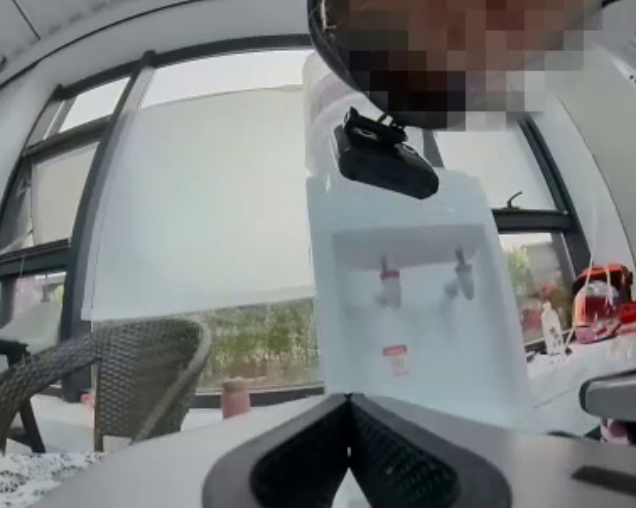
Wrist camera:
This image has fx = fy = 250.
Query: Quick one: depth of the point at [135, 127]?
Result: It's about 128.5 cm away.
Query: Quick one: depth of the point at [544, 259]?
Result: It's about 112.0 cm away.
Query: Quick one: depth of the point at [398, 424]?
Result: It's about 7.2 cm away.
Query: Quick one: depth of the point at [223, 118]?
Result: It's about 128.0 cm away.
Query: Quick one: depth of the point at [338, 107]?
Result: It's about 48.1 cm away.
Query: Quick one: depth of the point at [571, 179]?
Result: It's about 105.1 cm away.
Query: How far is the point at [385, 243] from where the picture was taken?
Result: Its depth is about 34.1 cm.
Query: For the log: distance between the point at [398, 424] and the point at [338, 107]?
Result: Looks like 54.3 cm.
